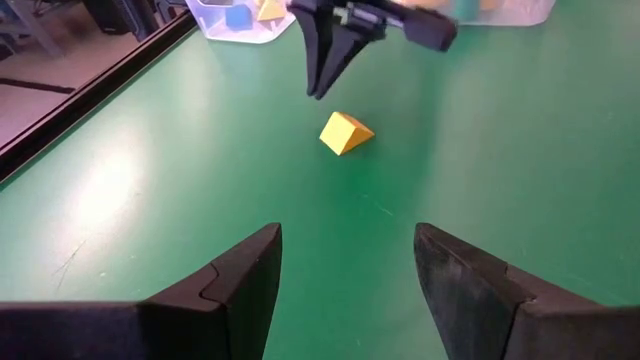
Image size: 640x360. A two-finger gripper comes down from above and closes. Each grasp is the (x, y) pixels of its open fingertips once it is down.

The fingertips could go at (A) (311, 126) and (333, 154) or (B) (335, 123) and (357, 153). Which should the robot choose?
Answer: B

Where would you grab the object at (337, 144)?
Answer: [[318, 120], [365, 161]]

